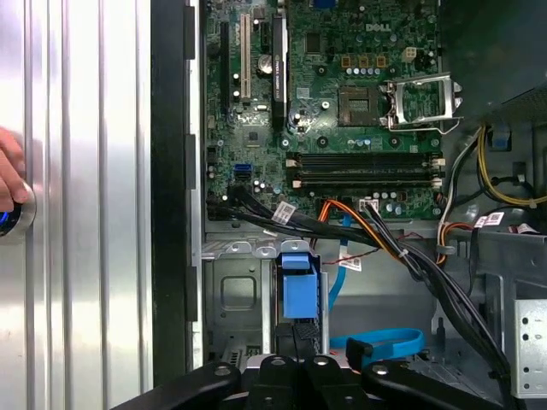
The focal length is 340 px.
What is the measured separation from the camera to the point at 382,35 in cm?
36.1

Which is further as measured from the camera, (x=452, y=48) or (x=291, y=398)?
(x=452, y=48)

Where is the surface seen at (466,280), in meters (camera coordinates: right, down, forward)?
(0.171, 0.063, 0.296)

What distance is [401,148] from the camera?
0.359 m

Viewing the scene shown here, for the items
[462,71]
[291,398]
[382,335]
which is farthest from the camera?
[462,71]

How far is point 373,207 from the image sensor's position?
0.324 metres

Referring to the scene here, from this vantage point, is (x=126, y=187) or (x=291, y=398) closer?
(x=291, y=398)

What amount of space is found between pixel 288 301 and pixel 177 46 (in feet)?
0.543

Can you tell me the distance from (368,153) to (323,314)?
0.636 ft

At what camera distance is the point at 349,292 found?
37.2cm

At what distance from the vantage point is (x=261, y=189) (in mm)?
350

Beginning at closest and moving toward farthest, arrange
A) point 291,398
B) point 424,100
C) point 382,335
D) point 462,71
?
point 291,398 < point 382,335 < point 462,71 < point 424,100

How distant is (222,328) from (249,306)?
0.124ft

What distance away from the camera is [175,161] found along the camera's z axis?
194 mm

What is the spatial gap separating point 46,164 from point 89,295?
0.152 metres

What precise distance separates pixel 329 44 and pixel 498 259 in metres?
0.263

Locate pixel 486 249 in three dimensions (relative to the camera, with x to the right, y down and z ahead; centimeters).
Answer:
(18.3, 3.5, 28.6)

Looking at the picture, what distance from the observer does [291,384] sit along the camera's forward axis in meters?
0.099

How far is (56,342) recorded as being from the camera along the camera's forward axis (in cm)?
36.7

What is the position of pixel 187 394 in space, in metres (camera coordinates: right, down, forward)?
(-0.024, 0.053, 0.096)

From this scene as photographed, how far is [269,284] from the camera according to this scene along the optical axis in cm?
21.5

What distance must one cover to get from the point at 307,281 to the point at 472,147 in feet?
0.841
